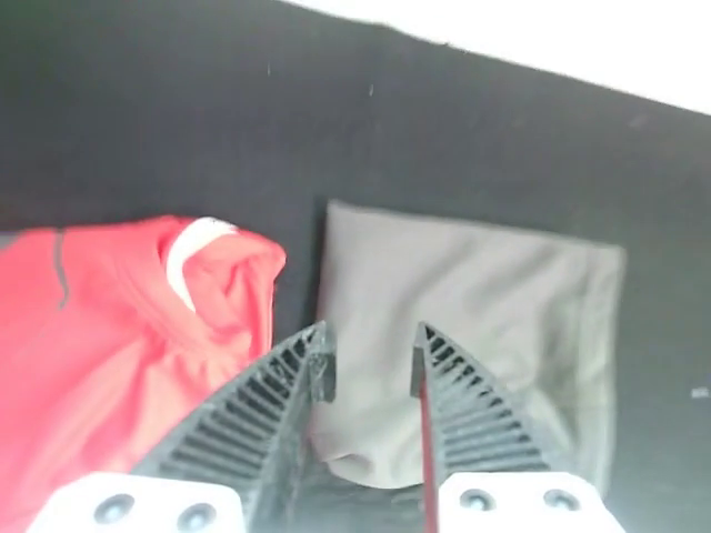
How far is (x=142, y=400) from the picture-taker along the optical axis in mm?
249

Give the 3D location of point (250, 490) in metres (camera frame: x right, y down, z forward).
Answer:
(-0.019, 0.035, 0.079)

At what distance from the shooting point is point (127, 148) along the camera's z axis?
10.98 inches

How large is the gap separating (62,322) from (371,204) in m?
0.174

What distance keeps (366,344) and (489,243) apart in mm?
98

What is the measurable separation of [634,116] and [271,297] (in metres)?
0.287

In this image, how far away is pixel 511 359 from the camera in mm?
284

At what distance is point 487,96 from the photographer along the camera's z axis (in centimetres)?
33.6

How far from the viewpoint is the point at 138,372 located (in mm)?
251

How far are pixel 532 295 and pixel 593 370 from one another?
0.185 feet

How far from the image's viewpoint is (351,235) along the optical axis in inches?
11.01

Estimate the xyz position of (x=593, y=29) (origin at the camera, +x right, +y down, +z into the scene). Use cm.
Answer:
(15.7, -16.5, 34.9)

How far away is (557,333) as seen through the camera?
293 millimetres

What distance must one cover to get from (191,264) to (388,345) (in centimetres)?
11.1

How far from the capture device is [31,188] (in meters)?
0.264

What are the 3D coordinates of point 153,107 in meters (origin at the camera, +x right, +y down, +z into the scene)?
(-0.122, -0.091, 0.286)

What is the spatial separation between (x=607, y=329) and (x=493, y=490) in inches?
10.49

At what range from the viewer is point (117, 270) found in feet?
0.821
